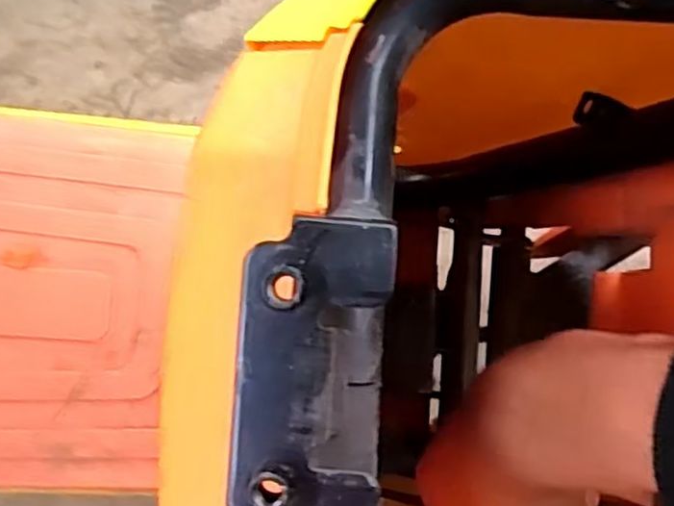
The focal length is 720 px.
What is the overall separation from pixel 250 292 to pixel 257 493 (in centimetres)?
4.3

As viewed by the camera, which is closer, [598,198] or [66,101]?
[598,198]

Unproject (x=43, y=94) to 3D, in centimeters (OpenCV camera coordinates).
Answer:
(-34.6, -18.8, 88.4)

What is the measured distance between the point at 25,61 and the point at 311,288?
868 millimetres

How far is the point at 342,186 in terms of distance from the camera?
0.177 metres

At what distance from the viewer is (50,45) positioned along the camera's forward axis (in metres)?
0.906

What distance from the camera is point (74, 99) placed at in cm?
87.7

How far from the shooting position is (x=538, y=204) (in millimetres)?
488

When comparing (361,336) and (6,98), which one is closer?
(361,336)

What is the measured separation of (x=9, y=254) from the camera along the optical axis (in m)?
0.498

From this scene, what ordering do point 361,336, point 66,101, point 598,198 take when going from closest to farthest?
1. point 361,336
2. point 598,198
3. point 66,101

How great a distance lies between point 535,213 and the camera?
0.492 meters

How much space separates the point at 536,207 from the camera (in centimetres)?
48.9

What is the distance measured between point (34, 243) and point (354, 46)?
38.6 cm

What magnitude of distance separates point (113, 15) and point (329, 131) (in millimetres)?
828

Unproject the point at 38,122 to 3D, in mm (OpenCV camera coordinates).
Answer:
(-219, -96, 549)

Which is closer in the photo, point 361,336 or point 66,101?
point 361,336

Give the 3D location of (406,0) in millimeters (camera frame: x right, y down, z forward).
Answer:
(17, -61, 175)

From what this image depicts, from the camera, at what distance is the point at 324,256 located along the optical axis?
0.533 feet

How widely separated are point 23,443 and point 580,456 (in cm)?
42.2

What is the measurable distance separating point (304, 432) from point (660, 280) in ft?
1.115

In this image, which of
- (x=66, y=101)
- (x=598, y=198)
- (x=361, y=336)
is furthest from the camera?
(x=66, y=101)

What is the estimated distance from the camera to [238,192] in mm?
192
